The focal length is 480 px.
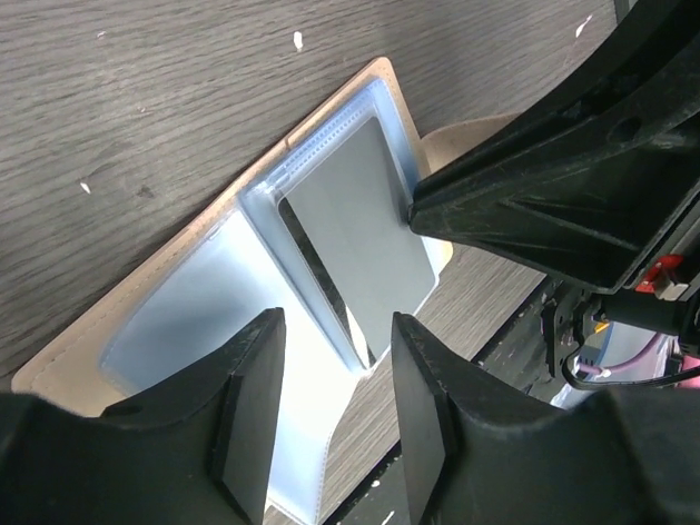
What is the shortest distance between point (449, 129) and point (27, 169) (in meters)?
0.159

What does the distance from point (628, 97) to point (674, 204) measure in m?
0.036

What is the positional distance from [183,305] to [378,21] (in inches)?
4.87

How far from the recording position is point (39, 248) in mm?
113

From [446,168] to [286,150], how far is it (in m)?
0.065

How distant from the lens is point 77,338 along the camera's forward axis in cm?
12.2

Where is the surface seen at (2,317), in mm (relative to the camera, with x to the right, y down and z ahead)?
(-81, 13, 110)

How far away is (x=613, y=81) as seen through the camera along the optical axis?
0.154 meters

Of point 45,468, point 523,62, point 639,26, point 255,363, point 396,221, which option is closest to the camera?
point 45,468

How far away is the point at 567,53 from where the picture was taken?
0.294 meters

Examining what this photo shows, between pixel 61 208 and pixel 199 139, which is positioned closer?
pixel 61 208

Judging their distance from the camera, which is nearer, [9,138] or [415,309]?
[9,138]

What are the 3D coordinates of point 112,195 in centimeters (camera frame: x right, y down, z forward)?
(-6.1, -1.7, 12.3)

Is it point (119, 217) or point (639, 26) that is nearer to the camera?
point (119, 217)

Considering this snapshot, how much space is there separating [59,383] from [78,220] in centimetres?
4.2

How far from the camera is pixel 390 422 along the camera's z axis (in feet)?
0.770

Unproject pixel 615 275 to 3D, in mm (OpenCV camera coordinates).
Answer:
(97, 5, 175)

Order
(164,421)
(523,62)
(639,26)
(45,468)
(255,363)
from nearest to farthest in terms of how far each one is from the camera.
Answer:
(45,468) < (164,421) < (255,363) < (639,26) < (523,62)

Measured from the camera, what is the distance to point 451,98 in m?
0.218

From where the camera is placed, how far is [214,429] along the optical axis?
0.237ft

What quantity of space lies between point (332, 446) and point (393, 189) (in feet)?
0.368

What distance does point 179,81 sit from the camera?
12.9 centimetres

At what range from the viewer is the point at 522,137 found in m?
0.170
